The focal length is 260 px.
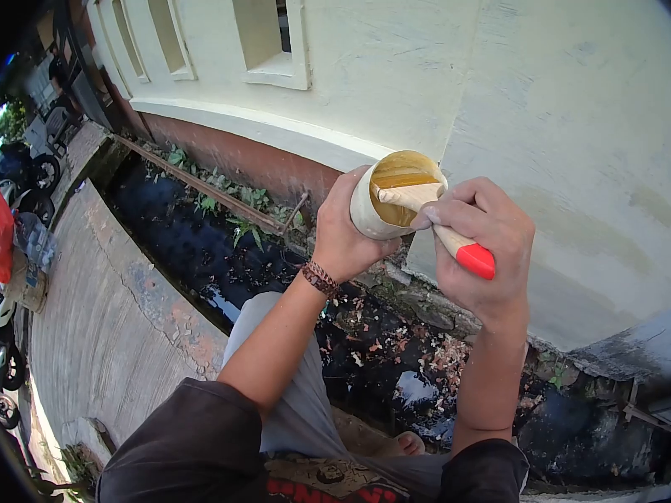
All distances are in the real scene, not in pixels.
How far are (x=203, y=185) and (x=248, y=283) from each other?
1.490 ft

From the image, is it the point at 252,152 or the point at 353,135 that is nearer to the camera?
the point at 353,135

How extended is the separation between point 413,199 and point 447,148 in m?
0.23

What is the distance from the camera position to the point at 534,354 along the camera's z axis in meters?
0.73

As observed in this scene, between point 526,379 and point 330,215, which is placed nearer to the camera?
point 330,215

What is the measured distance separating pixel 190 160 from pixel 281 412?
130.1 cm

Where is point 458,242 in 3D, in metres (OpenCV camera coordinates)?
(0.080, -0.006, 0.156)

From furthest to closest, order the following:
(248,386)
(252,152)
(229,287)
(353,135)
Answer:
(229,287)
(252,152)
(353,135)
(248,386)

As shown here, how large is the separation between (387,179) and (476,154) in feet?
0.68

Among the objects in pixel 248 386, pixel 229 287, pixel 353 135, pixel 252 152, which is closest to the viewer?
pixel 248 386

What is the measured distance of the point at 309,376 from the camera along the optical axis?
0.35 meters

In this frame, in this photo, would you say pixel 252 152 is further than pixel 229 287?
No

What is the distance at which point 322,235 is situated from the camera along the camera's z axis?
11.16 inches

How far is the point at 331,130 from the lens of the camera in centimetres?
51.2

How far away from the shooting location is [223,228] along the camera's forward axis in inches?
48.65

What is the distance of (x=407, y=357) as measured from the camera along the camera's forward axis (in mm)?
881

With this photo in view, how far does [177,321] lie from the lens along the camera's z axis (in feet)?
2.31

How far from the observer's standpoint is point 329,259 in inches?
11.10

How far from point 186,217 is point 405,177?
4.592 ft

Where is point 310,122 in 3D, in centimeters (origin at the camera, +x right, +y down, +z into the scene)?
(-6.0, -29.4, 53.5)

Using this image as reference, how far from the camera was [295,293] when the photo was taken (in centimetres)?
28.8

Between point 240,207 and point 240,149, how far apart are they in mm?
202

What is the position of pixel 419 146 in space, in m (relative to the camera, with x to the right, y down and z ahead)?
(0.149, -0.191, 0.422)
